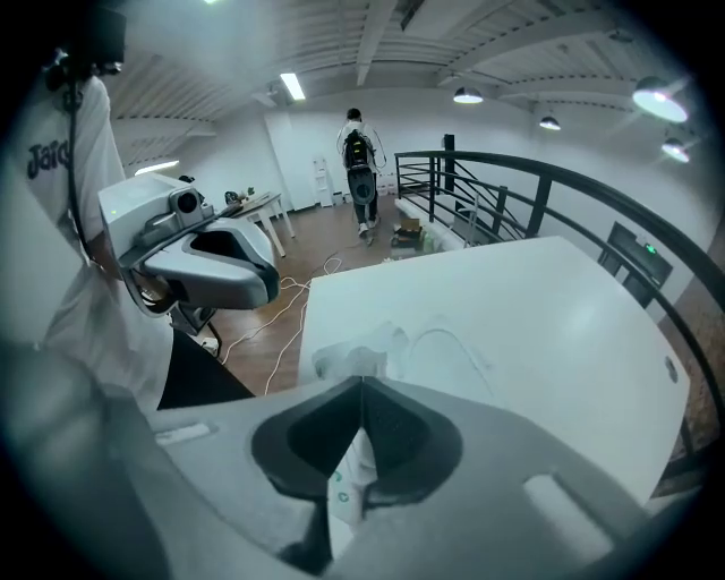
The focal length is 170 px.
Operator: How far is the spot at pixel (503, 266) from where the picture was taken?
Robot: 0.30 m, roughly.
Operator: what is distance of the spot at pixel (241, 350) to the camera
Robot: Estimated at 1.20 m.
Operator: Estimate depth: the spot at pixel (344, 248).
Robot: 2.23 m, roughly.
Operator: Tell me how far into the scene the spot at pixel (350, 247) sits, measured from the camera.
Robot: Roughly 2.23 m from the viewpoint.
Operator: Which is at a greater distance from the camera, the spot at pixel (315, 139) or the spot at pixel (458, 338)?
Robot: The spot at pixel (315, 139) is the farther one.
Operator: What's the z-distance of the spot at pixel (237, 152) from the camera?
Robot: The spot at pixel (237, 152) sits about 2.93 m away.
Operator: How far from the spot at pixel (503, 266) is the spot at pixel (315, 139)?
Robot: 4.72 m
